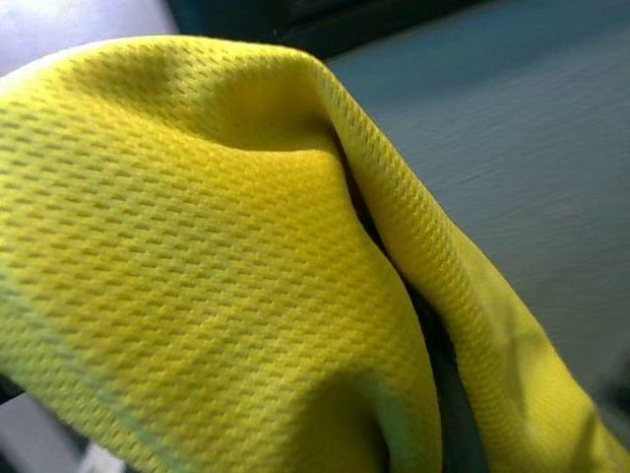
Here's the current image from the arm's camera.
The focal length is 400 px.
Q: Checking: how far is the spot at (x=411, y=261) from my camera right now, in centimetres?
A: 6.6 centimetres
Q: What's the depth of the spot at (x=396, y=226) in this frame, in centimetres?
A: 6.5 centimetres
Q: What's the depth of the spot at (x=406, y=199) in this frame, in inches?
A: 2.5 inches
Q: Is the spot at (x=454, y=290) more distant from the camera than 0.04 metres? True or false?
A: true
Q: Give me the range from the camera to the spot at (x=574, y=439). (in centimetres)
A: 8.0 centimetres
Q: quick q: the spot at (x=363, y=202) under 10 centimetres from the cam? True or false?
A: true
